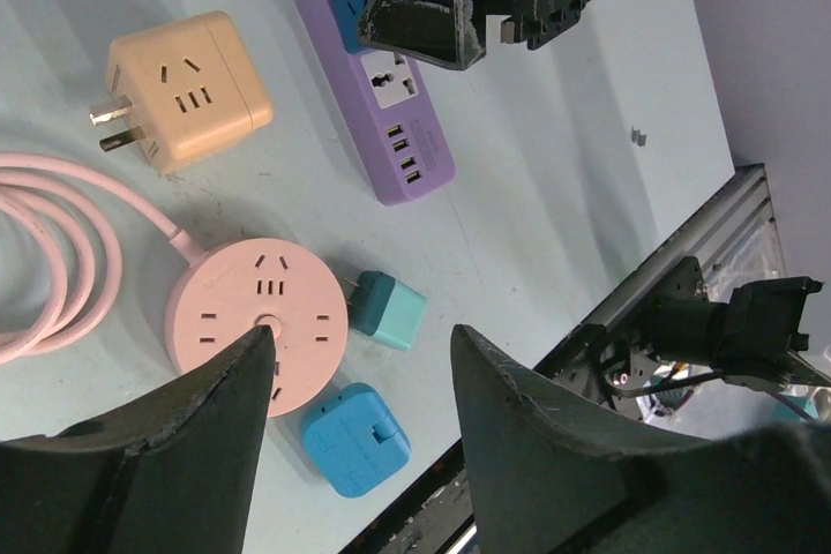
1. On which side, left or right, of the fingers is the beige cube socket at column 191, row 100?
Left.
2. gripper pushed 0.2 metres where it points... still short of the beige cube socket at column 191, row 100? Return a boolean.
False
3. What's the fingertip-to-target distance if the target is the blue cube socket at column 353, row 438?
Roughly 0.181 metres.
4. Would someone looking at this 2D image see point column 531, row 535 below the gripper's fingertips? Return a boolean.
True.
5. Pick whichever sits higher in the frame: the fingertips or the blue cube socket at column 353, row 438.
The fingertips.
